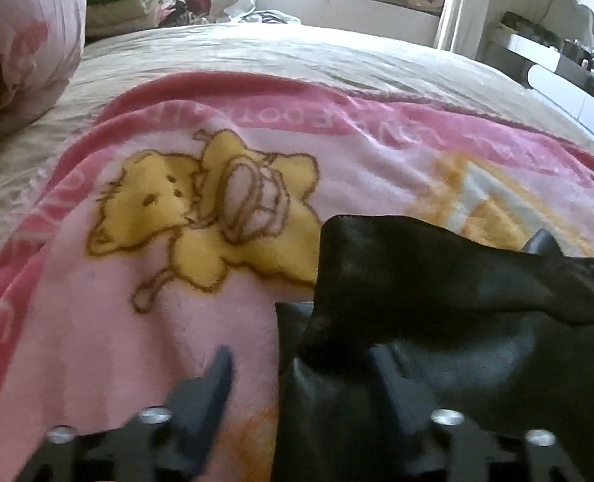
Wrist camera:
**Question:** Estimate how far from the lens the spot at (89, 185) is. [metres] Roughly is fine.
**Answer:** Around 0.26 m.

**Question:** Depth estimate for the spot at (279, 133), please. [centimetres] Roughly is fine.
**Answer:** 34 cm.

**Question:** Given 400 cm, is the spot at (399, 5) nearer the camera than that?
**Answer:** yes

